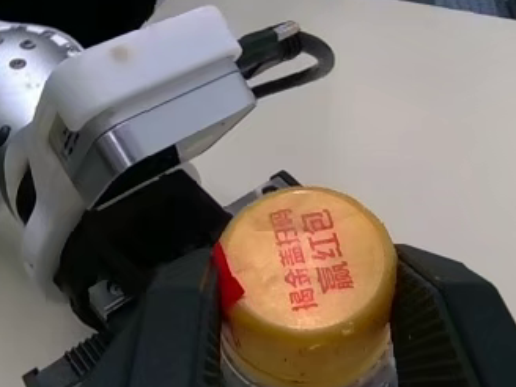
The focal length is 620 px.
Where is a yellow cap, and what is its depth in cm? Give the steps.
Position in the image: (312, 257)
Edges: (244, 293), (392, 289)
Size in the image = √((392 - 244)² + (293 - 289)²) = 148 px
True size ≈ 2.1 cm
Distance = focal length · true size / size in the image = 620 · 2.1 / 148 = 8.8 cm
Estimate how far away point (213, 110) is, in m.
0.143
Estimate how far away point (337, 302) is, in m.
0.089
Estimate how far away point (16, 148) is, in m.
0.206
